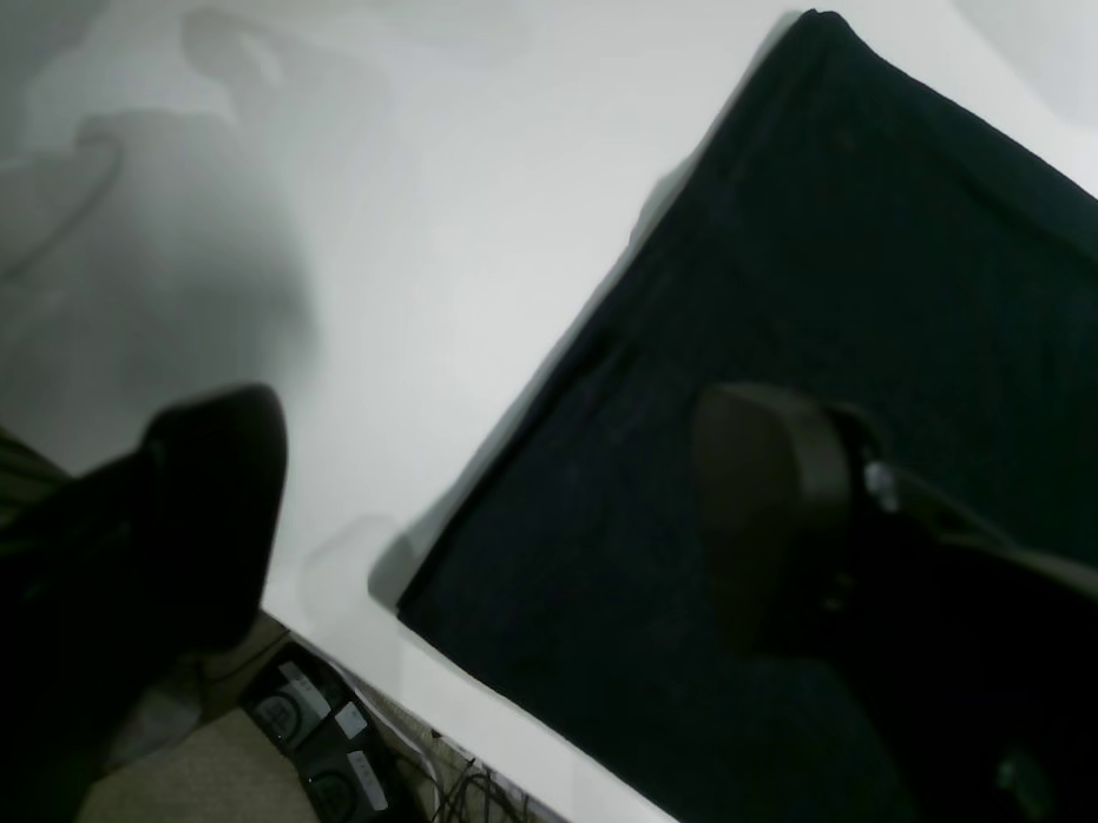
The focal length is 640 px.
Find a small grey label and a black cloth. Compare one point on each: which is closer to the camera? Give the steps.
Small grey label: at (359, 758), depth ≈ 81.4 cm
Black cloth: at (878, 267), depth ≈ 27.3 cm
Depths: 27.3 < 81.4
Answer: black cloth
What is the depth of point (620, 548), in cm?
23.7
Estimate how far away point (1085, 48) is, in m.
0.316
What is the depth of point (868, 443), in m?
0.074
